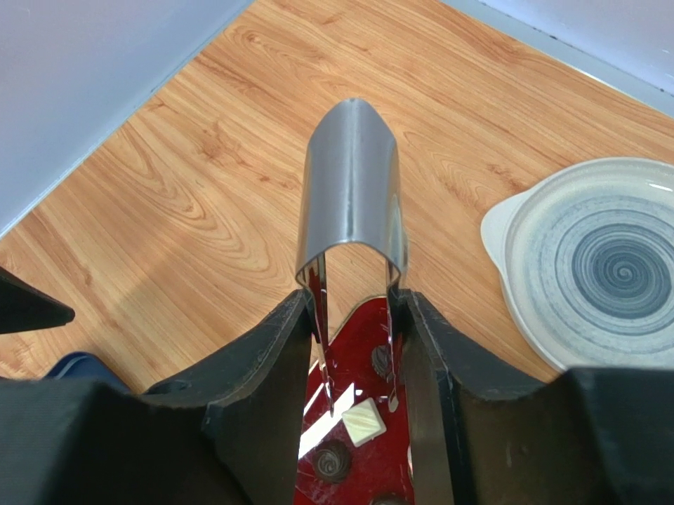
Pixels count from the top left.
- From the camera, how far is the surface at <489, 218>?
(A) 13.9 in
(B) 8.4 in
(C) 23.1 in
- (A) 13.9 in
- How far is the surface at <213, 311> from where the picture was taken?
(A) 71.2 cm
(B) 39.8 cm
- (B) 39.8 cm
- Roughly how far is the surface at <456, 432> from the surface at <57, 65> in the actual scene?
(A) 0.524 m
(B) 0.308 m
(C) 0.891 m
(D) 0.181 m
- (A) 0.524 m
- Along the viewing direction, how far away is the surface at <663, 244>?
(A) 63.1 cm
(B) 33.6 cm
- (B) 33.6 cm
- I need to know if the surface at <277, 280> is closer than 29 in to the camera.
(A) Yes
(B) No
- (A) Yes
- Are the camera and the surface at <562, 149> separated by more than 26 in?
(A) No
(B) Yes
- (A) No
